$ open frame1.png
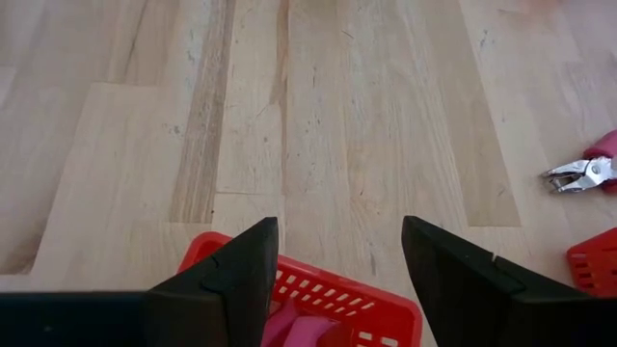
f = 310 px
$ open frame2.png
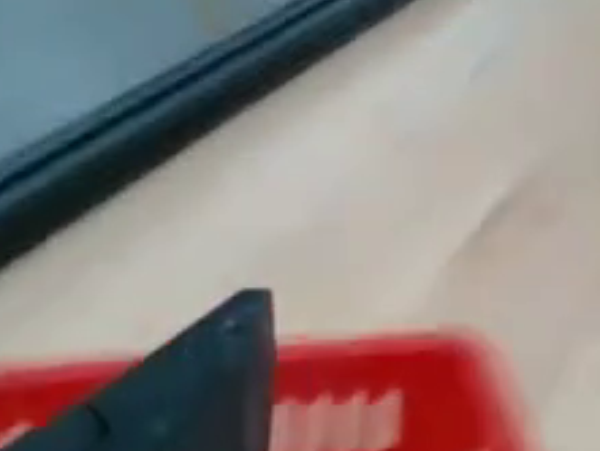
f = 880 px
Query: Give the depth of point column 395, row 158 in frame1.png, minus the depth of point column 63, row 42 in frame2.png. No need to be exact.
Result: -210 cm
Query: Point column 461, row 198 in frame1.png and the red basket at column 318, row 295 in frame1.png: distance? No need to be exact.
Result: 14 cm
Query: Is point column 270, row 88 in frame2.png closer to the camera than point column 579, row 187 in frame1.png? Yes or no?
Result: no
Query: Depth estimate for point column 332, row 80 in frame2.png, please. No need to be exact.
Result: 38 cm
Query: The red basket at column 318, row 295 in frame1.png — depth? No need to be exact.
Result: 16 cm
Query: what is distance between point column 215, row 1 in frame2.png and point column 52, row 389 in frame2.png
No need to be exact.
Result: 253 cm
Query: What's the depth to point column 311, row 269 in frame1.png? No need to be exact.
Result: 14 cm
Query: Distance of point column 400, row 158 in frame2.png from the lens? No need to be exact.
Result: 33 cm
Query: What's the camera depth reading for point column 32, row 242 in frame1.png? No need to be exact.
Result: 18 cm
